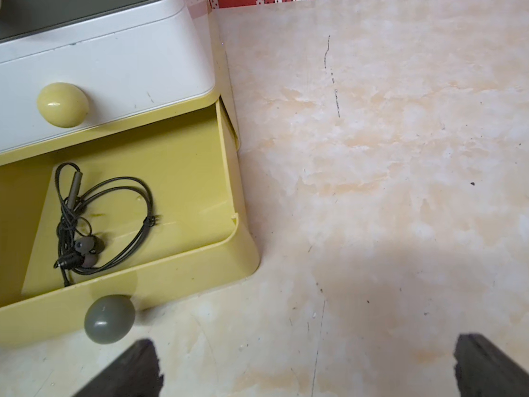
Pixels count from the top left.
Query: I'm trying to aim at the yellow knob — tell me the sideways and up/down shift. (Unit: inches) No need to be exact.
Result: 7 inches to the left, then 1 inch up
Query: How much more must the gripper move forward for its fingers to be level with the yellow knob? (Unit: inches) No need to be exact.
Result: 6 inches
